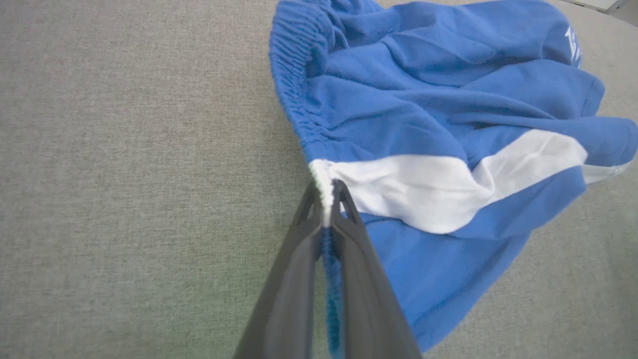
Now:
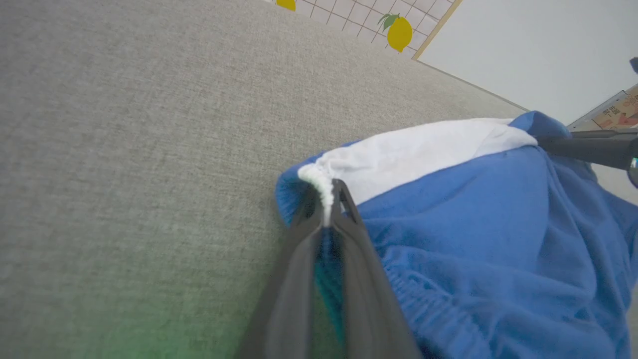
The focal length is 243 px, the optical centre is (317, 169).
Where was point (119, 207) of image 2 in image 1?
[137, 70]
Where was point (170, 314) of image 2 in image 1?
[171, 111]
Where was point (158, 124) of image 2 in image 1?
[149, 28]
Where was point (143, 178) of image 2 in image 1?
[146, 55]
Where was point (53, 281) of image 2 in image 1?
[114, 102]
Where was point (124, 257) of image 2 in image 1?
[145, 90]
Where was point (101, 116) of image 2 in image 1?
[117, 29]
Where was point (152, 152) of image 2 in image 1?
[149, 43]
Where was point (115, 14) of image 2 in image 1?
out of view
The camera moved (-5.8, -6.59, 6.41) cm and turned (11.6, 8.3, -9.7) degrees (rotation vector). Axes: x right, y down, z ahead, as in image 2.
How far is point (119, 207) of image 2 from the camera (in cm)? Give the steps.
Match in image 1: (137, 70)
Lens distortion: small
With the camera's turn undone = (137, 70) rotated by (-11.6, -8.3, 9.7) degrees = (110, 83)
Shift in y = 83 - 207 = -124 px
Pixels from centre = 83 - 169 = -86 px
Depth = (focal length × move down - pixels from centre × move ahead) / shift = (243 × (-6.59) - (-86) × 6.41) / (-124) = (-1601.37 - (-551.26)) / (-124) = -1050.11 / (-124) = 8.5 cm
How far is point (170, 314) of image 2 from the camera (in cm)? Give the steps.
Match in image 1: (171, 111)
Lens distortion: small
With the camera's turn undone = (171, 111) rotated by (-11.6, -8.3, 9.7) degrees = (134, 130)
Shift in y = 130 - 314 = -184 px
Pixels from centre = 130 - 169 = -39 px
Depth = (focal length × move down - pixels from centre × move ahead) / shift = (243 × (-6.59) - (-39) × 6.41) / (-184) = (-1601.37 - (-249.99)) / (-184) = -1351.38 / (-184) = 7.3 cm
